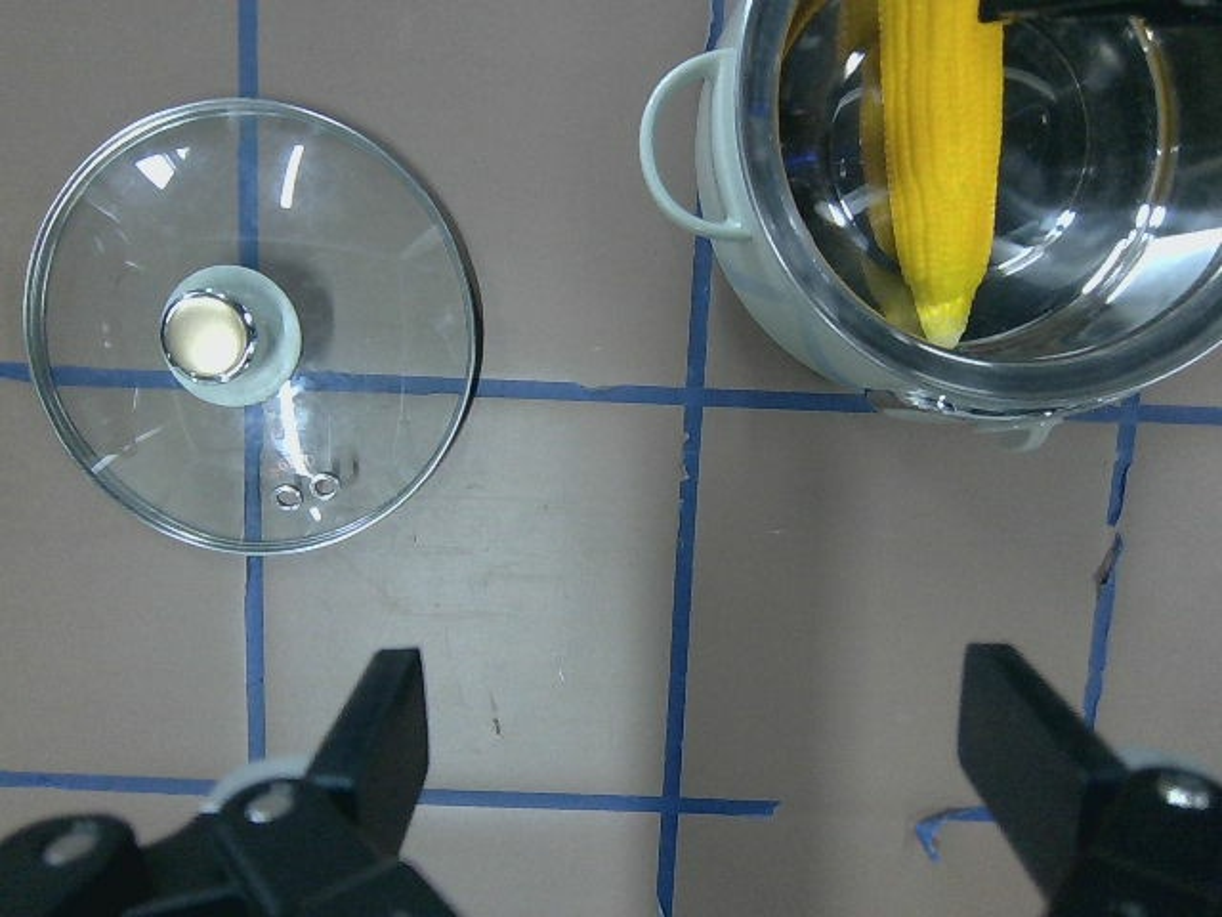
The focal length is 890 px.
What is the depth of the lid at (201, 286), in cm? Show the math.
Actual span ≈ 23.8 cm
Opposite edges: (69, 184), (434, 467)
Span in pixels = √((434 - 69)² + (467 - 184)²) = 462 px
Distance = focal length · actual span / span in pixels = 890 · 23.8 / 462 = 45.8 cm
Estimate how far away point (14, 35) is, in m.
0.459
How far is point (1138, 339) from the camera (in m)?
0.346
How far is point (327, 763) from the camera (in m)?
0.110
